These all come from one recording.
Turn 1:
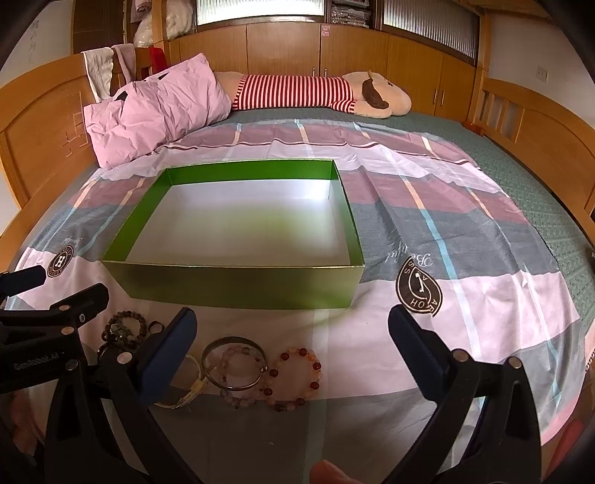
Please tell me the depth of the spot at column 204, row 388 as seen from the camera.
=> 17.4 cm
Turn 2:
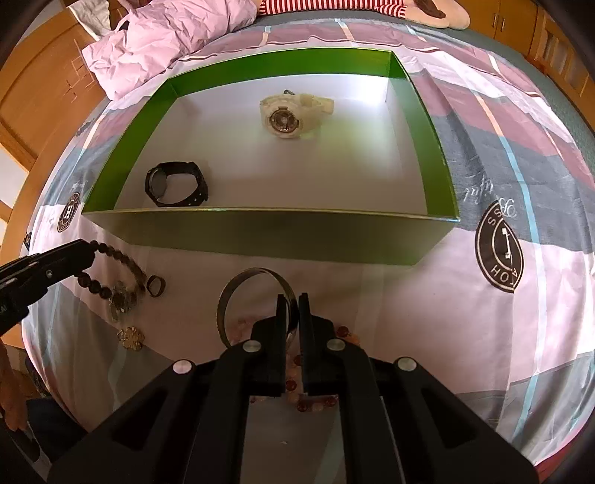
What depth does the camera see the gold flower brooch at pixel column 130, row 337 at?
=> 15.5 cm
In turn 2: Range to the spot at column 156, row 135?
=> 22.0 cm
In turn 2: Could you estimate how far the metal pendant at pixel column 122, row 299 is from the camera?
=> 17.1 cm
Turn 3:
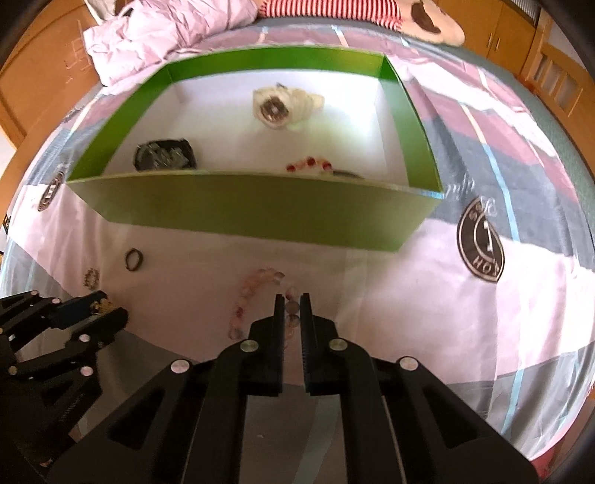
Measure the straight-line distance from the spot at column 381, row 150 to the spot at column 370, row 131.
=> 3.1 cm
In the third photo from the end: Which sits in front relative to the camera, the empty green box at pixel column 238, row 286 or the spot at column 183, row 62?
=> the empty green box at pixel column 238, row 286
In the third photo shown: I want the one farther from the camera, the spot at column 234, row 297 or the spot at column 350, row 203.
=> the spot at column 234, row 297
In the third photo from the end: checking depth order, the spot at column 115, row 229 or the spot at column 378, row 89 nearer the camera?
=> the spot at column 115, row 229
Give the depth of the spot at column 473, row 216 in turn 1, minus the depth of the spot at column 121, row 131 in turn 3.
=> 17.5 cm
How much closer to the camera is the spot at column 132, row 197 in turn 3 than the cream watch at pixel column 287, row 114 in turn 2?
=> 6.2 cm
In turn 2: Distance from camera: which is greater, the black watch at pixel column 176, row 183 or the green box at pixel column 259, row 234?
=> the black watch
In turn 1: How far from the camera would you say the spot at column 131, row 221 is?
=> 24.6 cm
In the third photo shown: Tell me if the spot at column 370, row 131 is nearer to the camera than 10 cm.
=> no
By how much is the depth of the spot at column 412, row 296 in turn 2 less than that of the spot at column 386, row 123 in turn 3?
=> 4.5 cm
